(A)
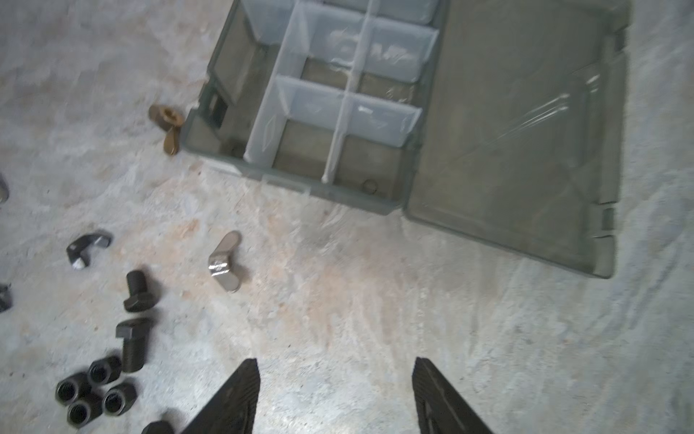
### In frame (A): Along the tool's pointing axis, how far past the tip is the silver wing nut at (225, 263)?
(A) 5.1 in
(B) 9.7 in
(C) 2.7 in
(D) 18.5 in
(A) 5.1 in

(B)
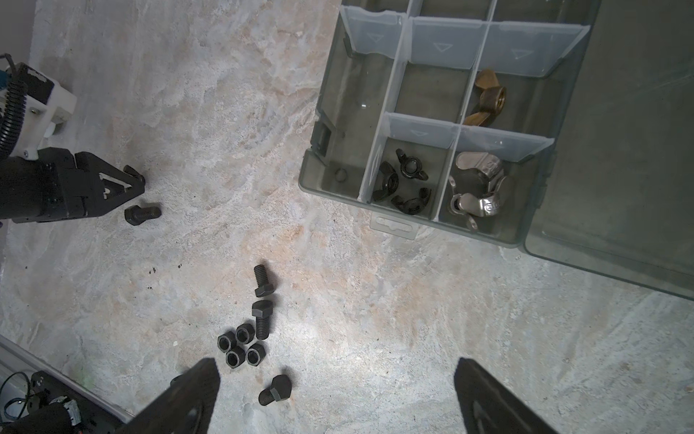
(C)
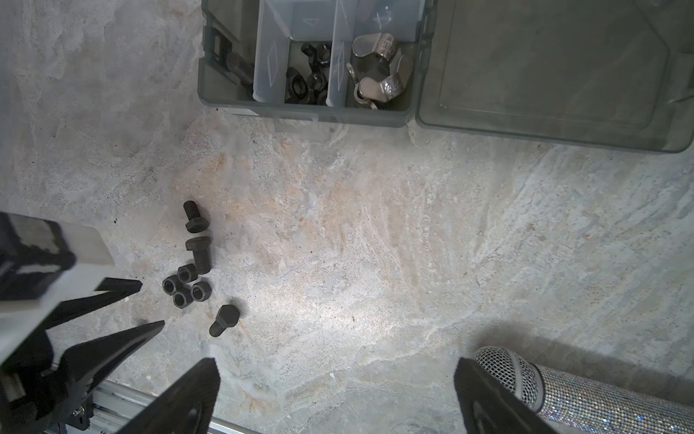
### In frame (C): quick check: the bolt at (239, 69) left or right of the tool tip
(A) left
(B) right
(A) left

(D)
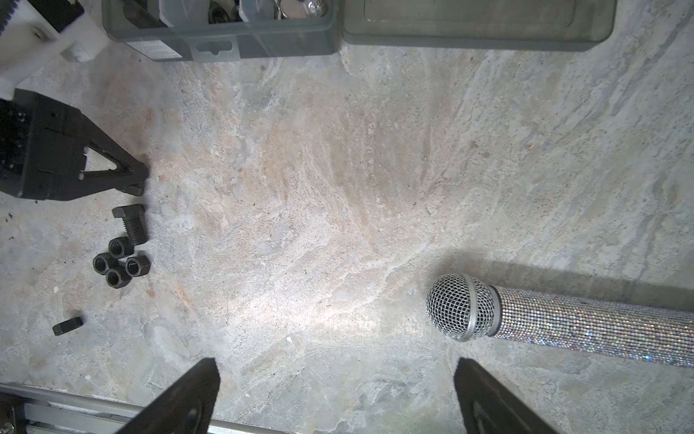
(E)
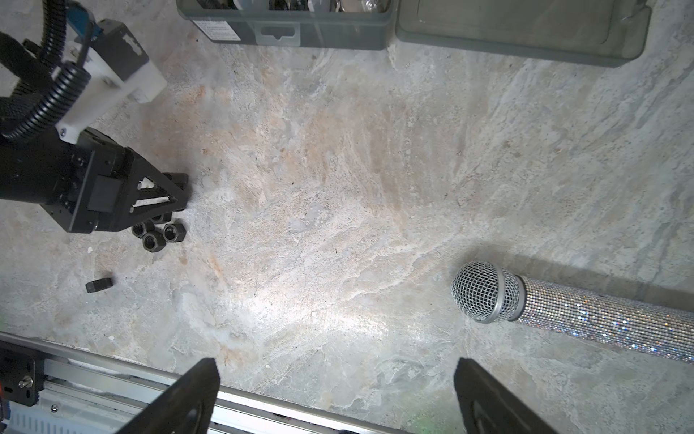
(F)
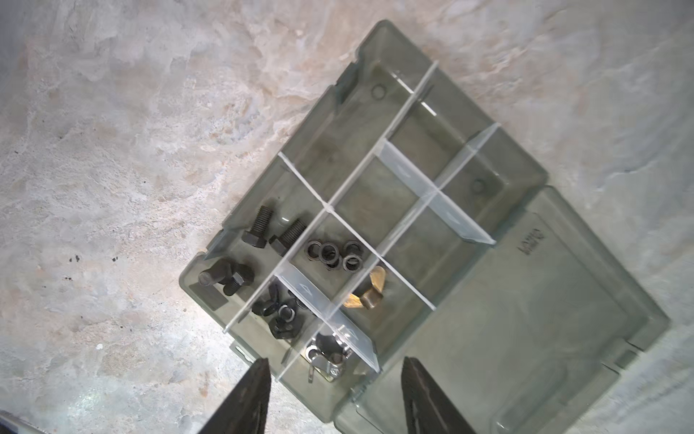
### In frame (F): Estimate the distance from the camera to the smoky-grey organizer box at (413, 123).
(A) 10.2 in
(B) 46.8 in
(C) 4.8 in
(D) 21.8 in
(A) 10.2 in

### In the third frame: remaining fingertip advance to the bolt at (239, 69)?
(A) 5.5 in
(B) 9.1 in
(B) 9.1 in

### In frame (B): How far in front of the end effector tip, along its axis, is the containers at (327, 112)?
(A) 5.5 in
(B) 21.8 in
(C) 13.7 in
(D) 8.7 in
(D) 8.7 in

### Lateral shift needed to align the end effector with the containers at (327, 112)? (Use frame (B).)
left by 0.2 in

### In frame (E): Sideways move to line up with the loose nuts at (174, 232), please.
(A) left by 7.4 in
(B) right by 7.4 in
(A) left by 7.4 in

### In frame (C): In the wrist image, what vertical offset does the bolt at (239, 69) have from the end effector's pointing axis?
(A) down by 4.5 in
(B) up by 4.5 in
(B) up by 4.5 in

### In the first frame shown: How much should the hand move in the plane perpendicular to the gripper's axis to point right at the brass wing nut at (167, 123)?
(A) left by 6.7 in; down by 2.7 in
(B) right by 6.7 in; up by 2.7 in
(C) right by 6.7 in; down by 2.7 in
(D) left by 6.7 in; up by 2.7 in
(D) left by 6.7 in; up by 2.7 in

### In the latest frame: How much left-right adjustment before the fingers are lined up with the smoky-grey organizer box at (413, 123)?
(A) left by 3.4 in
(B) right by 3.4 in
(B) right by 3.4 in

